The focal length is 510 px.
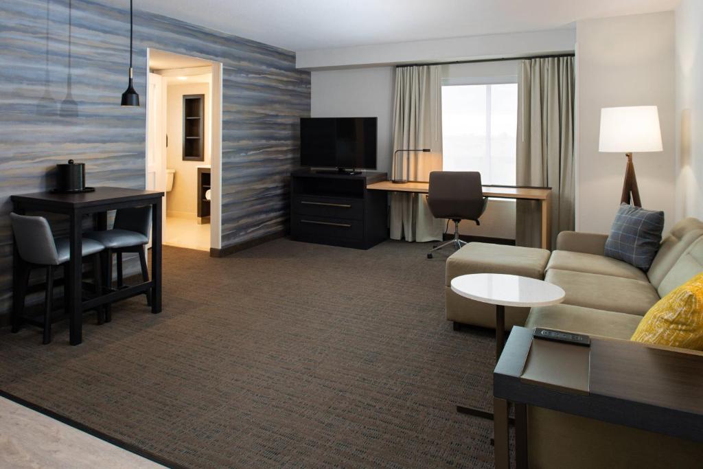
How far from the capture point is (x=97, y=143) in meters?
3.95

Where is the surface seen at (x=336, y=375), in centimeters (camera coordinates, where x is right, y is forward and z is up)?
(-8, 264, -73)

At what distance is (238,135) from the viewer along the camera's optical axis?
5.47 meters

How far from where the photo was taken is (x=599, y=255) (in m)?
3.58

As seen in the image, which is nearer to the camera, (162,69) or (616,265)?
(616,265)

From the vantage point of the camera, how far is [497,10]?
432 centimetres

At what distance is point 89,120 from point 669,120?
4.70 metres

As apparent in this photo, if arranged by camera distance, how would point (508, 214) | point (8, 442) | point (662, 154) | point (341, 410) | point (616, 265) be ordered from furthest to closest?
point (508, 214), point (662, 154), point (616, 265), point (341, 410), point (8, 442)

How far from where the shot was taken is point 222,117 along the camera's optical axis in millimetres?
5227

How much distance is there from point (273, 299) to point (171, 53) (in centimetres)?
249

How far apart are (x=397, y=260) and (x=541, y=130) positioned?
211 centimetres

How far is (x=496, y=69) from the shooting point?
5723 millimetres

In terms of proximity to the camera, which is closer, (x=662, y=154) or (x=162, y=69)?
(x=662, y=154)

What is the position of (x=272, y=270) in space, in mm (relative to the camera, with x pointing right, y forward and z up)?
(-742, 4801, -344)

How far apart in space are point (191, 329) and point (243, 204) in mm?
2582

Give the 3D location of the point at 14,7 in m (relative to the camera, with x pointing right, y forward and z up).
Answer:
(-2.18, 3.29, 1.47)

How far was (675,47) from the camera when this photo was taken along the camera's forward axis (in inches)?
165

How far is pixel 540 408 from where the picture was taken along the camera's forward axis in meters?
1.48

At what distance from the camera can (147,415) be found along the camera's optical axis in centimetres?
223

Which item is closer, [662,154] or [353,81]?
[662,154]

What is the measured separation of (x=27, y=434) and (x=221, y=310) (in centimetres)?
175

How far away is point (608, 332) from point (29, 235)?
3.15 metres

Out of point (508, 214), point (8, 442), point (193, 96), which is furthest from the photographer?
point (193, 96)
